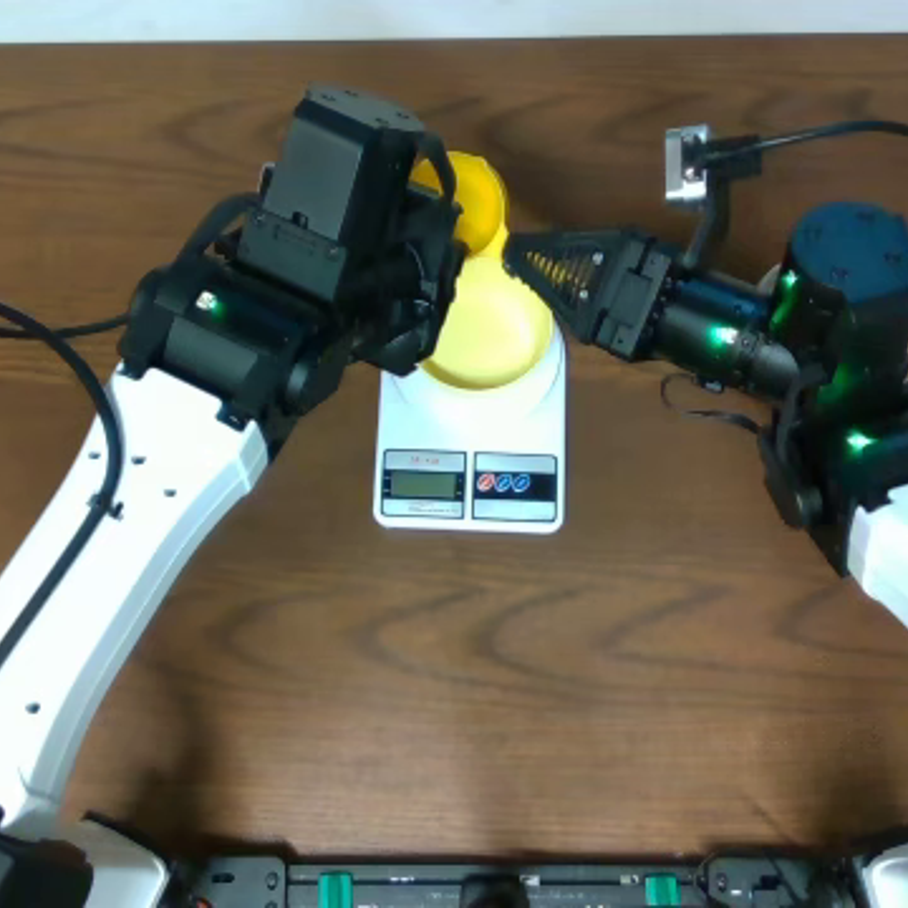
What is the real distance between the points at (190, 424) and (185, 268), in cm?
7.3
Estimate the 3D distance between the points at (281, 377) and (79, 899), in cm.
23.4
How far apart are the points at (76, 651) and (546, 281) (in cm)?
35.9
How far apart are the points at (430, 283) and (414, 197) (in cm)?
4.6
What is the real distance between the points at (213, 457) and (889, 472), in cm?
32.6
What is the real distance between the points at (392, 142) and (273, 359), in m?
0.11
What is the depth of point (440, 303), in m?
0.64
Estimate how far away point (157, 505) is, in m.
0.44
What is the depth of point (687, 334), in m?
0.63
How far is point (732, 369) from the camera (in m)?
0.63
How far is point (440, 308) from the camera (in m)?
0.64
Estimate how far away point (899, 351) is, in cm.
56.0
